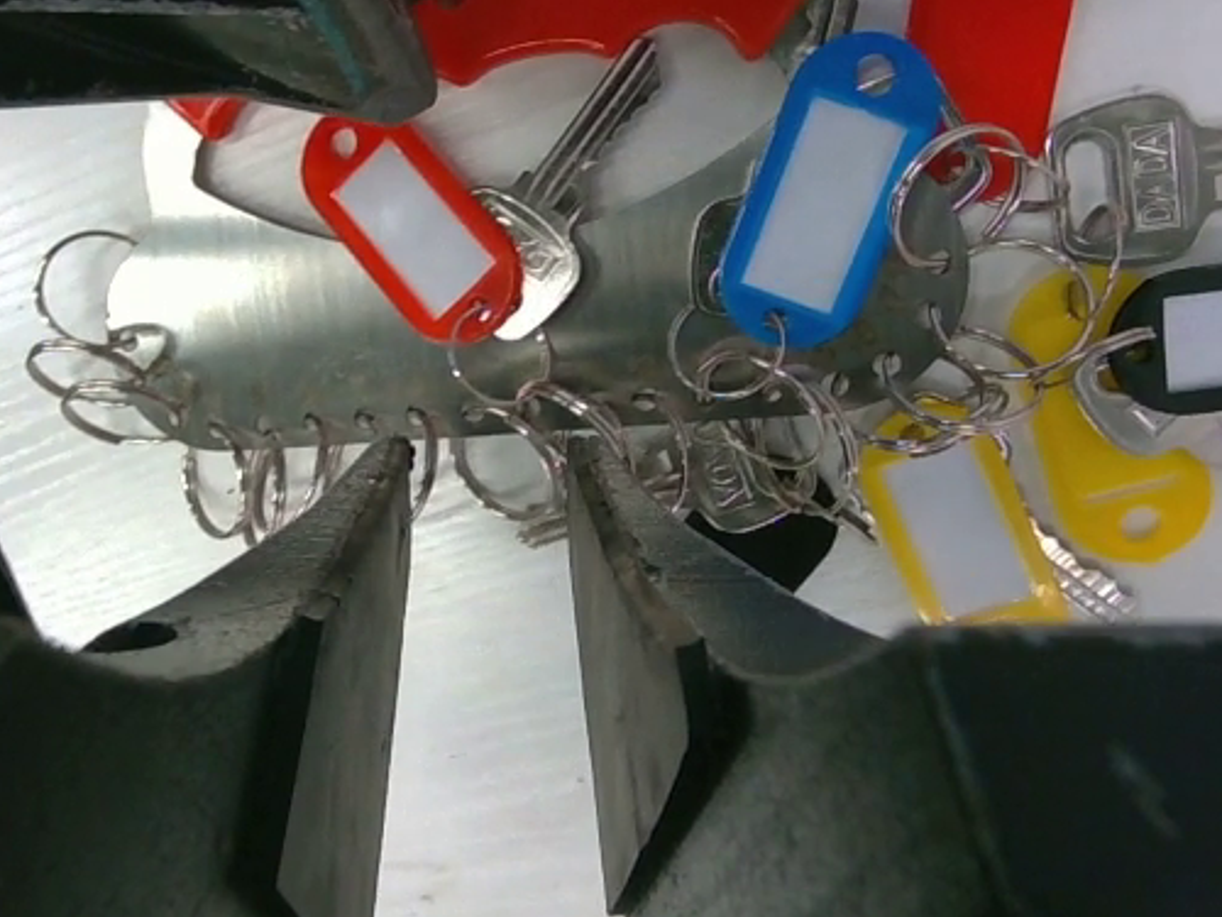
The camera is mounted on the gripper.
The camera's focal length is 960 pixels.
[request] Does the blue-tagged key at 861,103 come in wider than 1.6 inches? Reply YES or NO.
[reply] NO.
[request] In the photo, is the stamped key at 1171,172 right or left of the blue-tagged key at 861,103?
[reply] Right.
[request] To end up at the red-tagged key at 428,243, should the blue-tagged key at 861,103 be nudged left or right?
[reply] Left.
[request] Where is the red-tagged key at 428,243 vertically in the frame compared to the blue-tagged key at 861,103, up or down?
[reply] Down.
